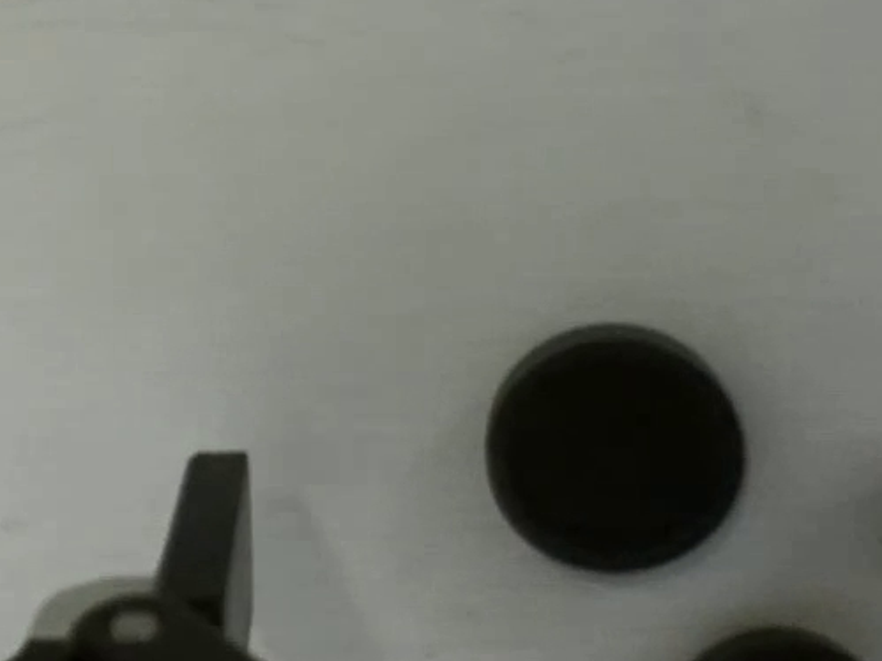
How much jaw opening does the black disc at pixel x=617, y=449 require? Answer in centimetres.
about 3.1 cm

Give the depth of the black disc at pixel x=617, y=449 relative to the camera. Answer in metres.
about 0.160 m

